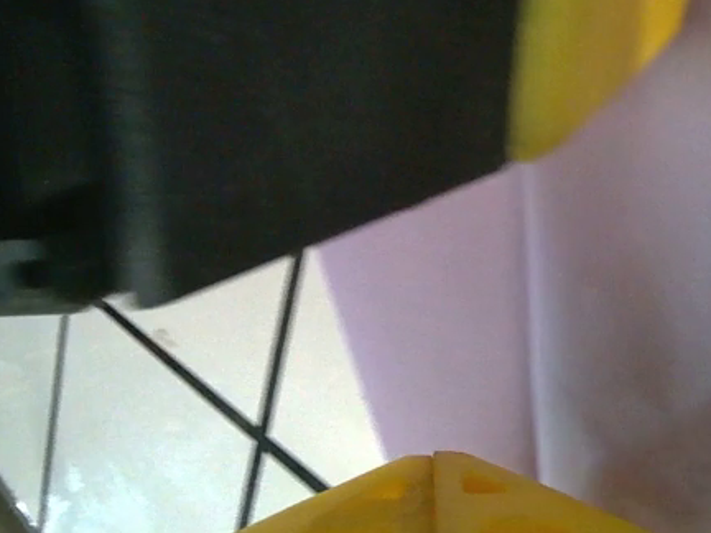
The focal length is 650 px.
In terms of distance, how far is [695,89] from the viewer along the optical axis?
0.081m

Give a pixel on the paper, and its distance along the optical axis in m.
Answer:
(667,275), 0.085 m

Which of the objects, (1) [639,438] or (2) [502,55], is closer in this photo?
(2) [502,55]

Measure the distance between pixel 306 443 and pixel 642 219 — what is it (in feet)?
0.278

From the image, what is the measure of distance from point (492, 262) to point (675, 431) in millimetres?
37

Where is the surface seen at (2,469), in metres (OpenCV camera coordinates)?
(-0.135, 0.078, 0.264)

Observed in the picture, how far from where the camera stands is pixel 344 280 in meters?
0.128

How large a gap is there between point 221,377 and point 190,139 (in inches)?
4.57

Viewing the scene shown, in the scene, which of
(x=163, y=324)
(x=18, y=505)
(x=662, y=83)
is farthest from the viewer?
(x=18, y=505)

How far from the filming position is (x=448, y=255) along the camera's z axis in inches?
4.35

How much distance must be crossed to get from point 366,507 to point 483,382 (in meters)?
0.039

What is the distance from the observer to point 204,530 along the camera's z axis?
0.169m

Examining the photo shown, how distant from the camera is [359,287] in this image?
0.412ft

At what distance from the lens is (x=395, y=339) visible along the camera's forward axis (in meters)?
0.120

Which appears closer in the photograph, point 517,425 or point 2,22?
point 2,22

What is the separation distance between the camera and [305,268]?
136 millimetres

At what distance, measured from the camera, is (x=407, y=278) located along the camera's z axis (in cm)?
11.7

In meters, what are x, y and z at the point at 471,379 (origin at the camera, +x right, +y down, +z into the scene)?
(0.020, 0.019, 0.109)
